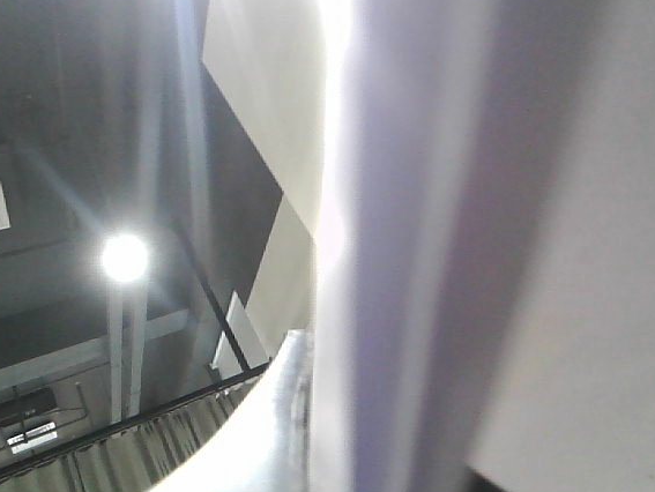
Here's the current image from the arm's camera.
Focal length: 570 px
> Work out how much farther point (617,298) lies from the camera than point (644,101) does. Use millimeters.
54
> I need to know: is point (431,322) nearer the camera than point (406,12) is?
yes
> depth check: point (432,47) vs point (409,491), which is farther
point (432,47)
> Could you estimate how far point (439,161) is from the camera? Use millimeters.
129
